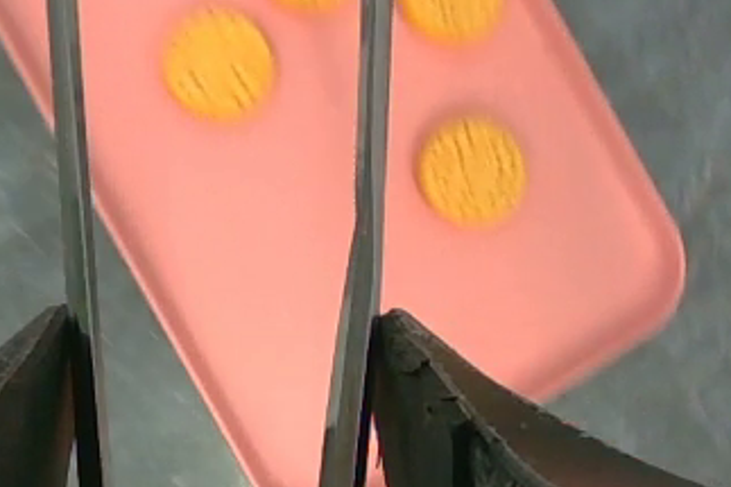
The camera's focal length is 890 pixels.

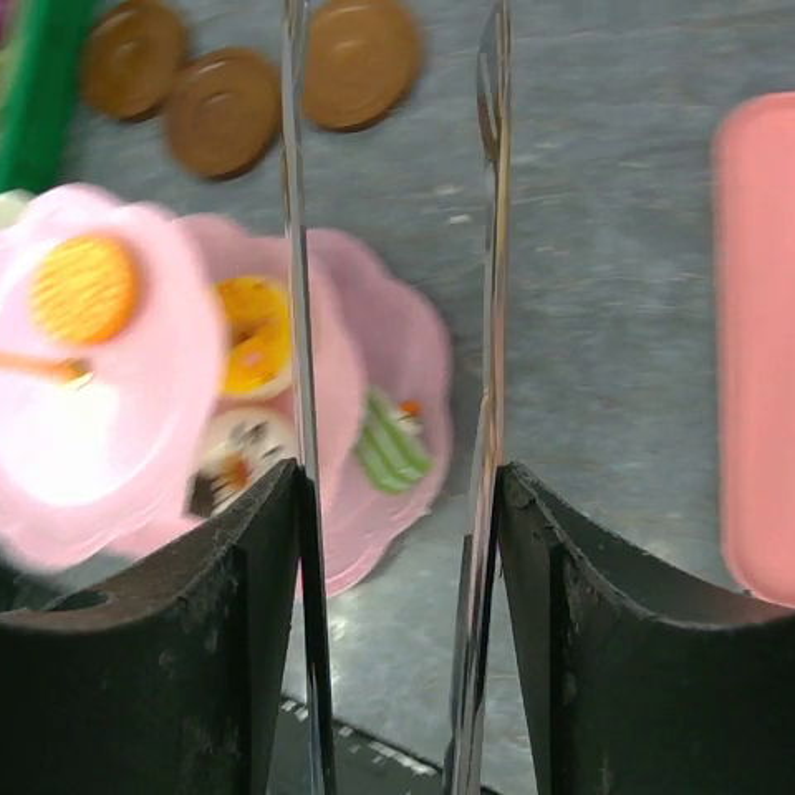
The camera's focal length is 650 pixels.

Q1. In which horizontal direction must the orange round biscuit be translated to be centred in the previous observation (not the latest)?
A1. right

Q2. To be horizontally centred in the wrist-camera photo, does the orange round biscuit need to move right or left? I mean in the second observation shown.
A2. right

